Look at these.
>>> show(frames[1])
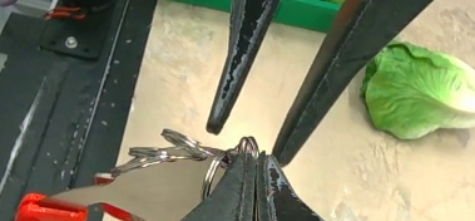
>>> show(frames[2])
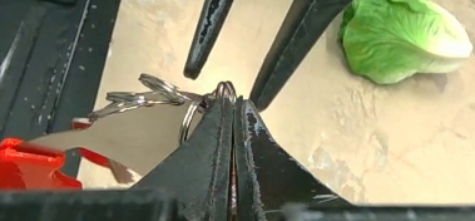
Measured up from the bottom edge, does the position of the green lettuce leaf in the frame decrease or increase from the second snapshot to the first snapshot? Decrease.
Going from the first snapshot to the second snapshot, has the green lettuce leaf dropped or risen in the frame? Risen.
